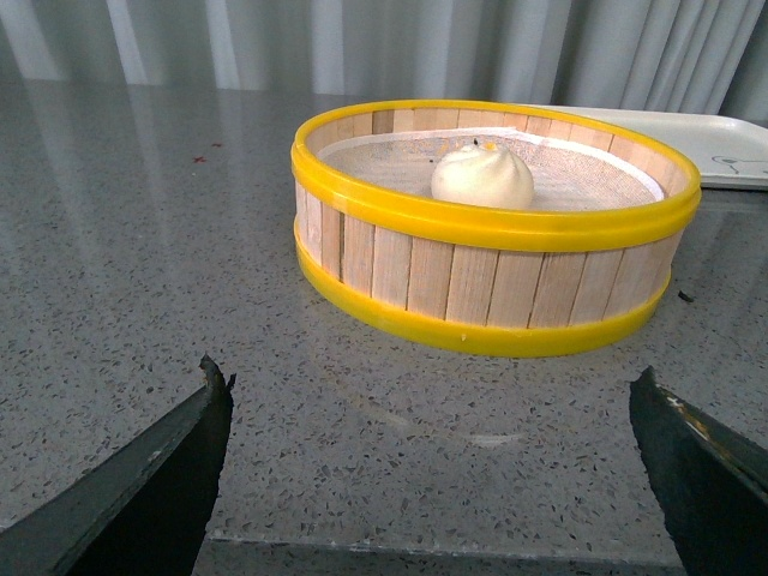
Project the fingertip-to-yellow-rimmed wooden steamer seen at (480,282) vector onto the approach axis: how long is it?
3.7 in
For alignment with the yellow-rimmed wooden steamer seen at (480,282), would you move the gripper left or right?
Right
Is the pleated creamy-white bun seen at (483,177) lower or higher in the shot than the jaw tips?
Higher
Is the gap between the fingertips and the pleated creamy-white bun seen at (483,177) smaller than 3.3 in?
No
